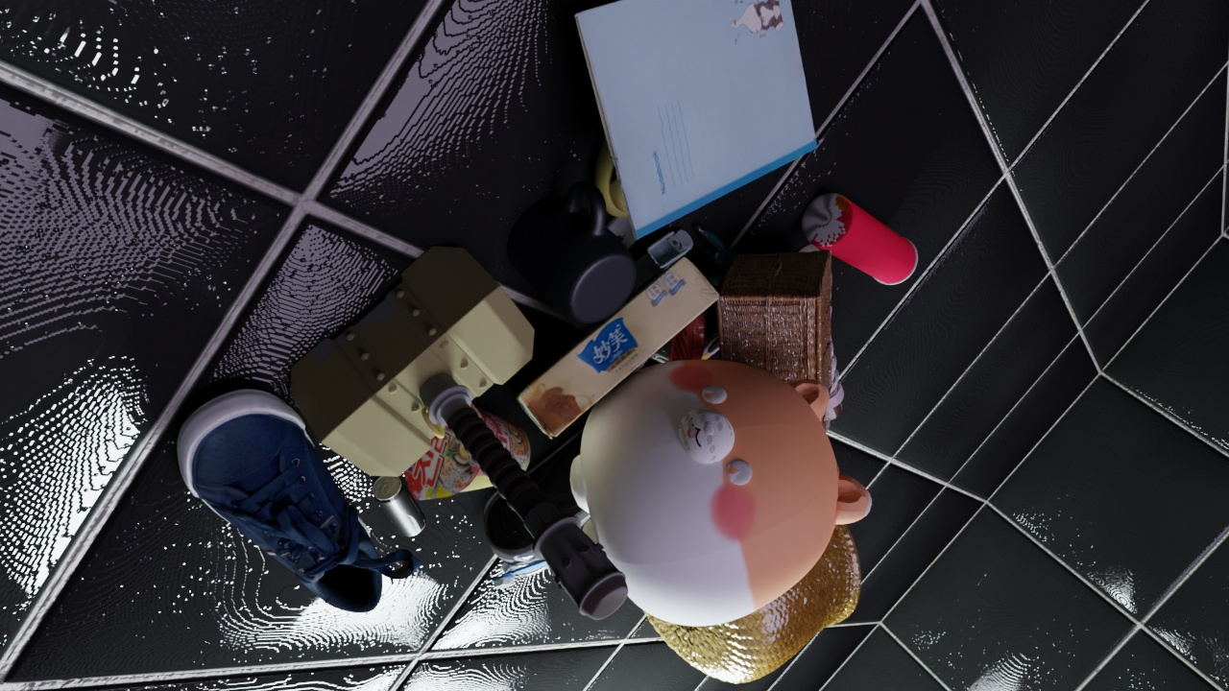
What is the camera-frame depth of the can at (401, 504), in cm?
90.5
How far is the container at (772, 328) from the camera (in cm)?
99.3
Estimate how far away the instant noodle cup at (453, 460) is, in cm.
88.2
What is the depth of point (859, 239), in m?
1.103
